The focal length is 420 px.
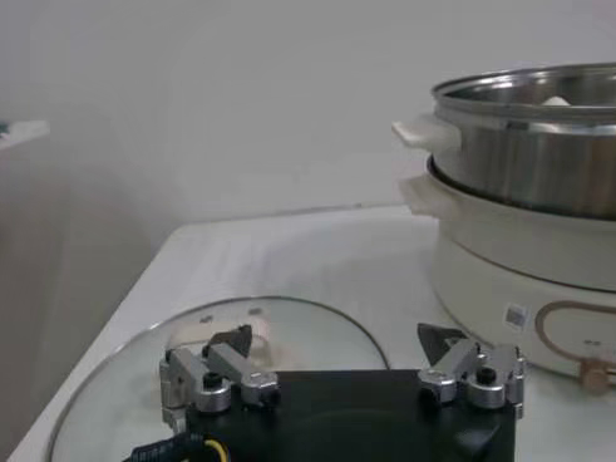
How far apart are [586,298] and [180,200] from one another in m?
0.613

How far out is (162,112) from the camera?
26.16 inches

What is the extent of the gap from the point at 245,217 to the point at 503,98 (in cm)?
45.3

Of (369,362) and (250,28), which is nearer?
(369,362)

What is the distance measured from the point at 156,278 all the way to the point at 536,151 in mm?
483

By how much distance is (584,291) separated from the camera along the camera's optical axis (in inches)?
11.35

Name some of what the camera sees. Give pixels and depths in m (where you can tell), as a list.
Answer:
- steamer [587,163]: 0.261 m
- lid [275,330]

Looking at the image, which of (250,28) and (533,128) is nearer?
(533,128)

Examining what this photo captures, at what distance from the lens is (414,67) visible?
635 mm

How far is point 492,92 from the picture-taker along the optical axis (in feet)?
1.432

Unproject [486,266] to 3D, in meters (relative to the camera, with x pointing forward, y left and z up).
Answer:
(0.338, -0.147, -0.029)

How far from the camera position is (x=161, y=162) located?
27.45 inches

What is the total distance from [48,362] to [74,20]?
665mm

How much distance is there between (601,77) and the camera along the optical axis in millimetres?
440

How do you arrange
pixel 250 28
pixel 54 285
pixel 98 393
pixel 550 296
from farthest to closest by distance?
pixel 54 285 > pixel 250 28 > pixel 98 393 > pixel 550 296

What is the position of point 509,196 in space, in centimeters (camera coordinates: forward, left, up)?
(30.2, -14.8, 2.5)

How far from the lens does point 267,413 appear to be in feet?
0.490

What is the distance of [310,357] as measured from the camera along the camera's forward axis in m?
0.385
